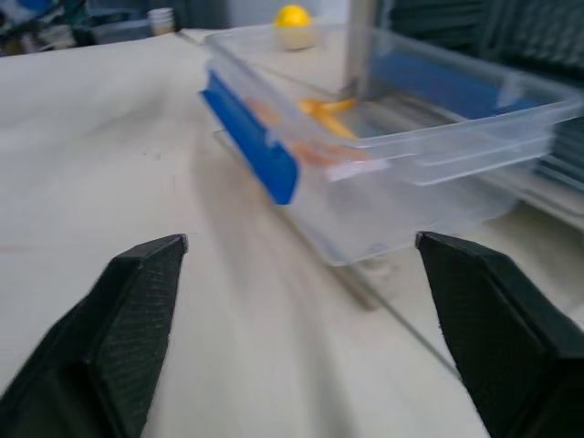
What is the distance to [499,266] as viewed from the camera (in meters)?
0.070

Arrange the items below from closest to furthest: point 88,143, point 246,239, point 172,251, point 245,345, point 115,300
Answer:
1. point 115,300
2. point 172,251
3. point 245,345
4. point 246,239
5. point 88,143

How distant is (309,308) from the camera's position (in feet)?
0.604

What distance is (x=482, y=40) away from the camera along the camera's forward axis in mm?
365

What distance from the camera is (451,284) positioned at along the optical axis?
83mm

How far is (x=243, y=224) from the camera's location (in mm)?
240

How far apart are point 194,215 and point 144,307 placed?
18.2cm

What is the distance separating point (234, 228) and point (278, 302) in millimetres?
68

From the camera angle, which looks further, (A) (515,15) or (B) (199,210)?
(A) (515,15)

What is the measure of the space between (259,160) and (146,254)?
12.7 centimetres

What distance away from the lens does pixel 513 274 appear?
0.068 metres

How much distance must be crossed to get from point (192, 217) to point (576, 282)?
0.228 m

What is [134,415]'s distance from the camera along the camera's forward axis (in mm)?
66

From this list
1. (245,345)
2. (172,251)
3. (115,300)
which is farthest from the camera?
(245,345)

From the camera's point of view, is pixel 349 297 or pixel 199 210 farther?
pixel 199 210

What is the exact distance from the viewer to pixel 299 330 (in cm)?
17.4

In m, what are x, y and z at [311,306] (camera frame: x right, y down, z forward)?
(0.013, 0.045, 0.185)

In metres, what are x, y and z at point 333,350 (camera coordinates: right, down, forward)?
(0.021, 0.061, 0.164)

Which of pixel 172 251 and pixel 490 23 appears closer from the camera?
pixel 172 251

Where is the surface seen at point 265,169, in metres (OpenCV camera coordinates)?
(-0.011, -0.026, 0.191)

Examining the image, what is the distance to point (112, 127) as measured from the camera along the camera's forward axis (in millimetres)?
372

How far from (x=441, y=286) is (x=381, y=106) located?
10.71 inches

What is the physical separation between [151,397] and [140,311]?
1.9 cm
